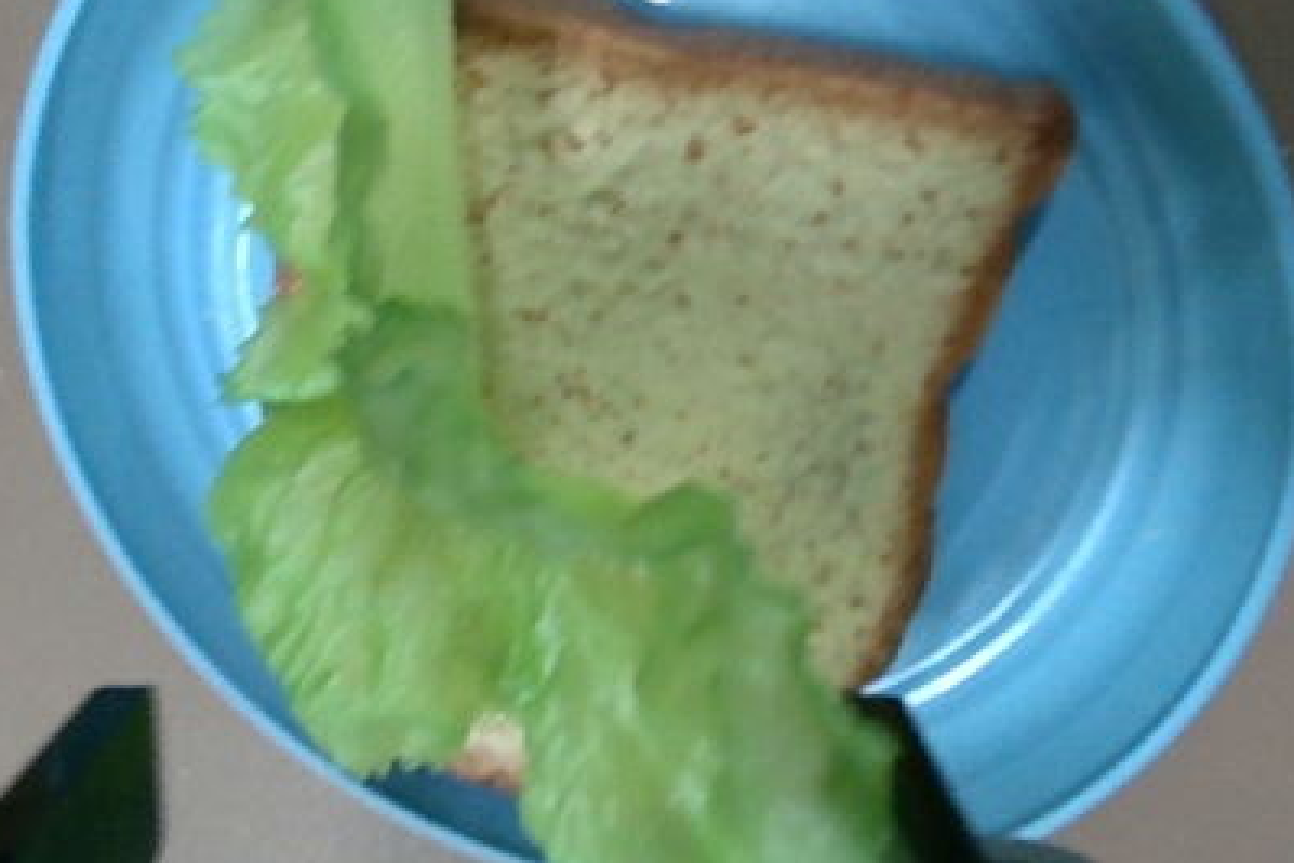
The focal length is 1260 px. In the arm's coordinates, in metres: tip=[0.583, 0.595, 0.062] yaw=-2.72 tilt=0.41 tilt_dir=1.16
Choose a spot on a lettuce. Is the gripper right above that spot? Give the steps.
Lettuce: at (432, 585)
Where the gripper would land: (512, 731)
Error right in the picture ~ -0.012 m
Error up in the picture ~ 0.017 m
Picture right, in the arm's axes = (cos(yaw), sin(yaw)) = (cos(-2.72), sin(-2.72)) = (-0.912, -0.409)
Picture up, in the arm's axes = (-sin(yaw), cos(yaw)) = (0.409, -0.912)
Move = error right * picture right + error up * picture up = -0.012 * (-0.912, -0.409) + 0.017 * (0.409, -0.912) = (0.018, -0.011) m
Target = tip + move = (0.583, 0.595) + (0.018, -0.011) = (0.601, 0.584) m
Distance to move = sqrt(0.018**2 + (-0.011)**2) = 0.021 m
Lined up (within 0.02 m)? 0.021 >= 0.02, so no
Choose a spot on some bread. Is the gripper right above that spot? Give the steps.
Bread: at (750, 238)
Where the gripper would land: (512, 731)
Error right in the picture ~ 0.021 m
Error up in the picture ~ 0.055 m
Picture right, in the arm's axes = (cos(yaw), sin(yaw)) = (cos(-2.72), sin(-2.72)) = (-0.912, -0.409)
Picture up, in the arm's axes = (-sin(yaw), cos(yaw)) = (0.409, -0.912)
Move = error right * picture right + error up * picture up = 0.021 * (-0.912, -0.409) + 0.055 * (0.409, -0.912) = (0.003, -0.059) m
Target = tip + move = (0.583, 0.595) + (0.003, -0.059) = (0.586, 0.536) m
Distance to move = sqrt(0.003**2 + (-0.059)**2) = 0.059 m
Lined up (within 0.02 m)? 0.059 >= 0.02, so no
